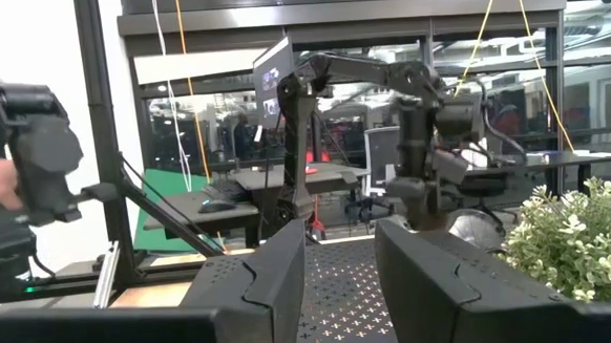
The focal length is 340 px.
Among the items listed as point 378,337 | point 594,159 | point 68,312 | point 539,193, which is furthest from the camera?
point 594,159

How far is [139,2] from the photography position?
11.655 ft

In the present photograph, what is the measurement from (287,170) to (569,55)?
14.288ft

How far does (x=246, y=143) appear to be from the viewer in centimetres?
362.0

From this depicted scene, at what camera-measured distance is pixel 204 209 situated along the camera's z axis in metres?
1.187

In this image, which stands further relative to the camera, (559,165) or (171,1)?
(171,1)

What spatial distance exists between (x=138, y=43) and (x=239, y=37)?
106.2cm

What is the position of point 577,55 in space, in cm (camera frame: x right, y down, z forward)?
(299.6, -128.3, 367.5)

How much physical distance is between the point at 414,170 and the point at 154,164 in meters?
3.537

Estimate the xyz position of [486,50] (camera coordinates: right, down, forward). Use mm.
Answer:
(1979, -1319, 3683)

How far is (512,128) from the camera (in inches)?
146.84

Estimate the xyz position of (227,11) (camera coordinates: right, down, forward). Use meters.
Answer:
(-0.805, -1.654, 3.536)

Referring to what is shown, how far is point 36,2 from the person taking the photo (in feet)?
7.520

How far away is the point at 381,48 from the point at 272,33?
3.902ft

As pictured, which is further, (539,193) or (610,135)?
(610,135)

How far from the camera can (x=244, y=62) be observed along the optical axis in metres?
3.588

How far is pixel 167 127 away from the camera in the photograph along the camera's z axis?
3604 mm

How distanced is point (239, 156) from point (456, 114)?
10.606 feet

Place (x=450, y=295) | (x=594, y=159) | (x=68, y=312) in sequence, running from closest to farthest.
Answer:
1. (x=68, y=312)
2. (x=450, y=295)
3. (x=594, y=159)

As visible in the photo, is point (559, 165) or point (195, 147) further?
point (195, 147)

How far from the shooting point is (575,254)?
30.4cm

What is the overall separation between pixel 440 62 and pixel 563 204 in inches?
148.42

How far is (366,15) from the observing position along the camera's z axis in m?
3.538
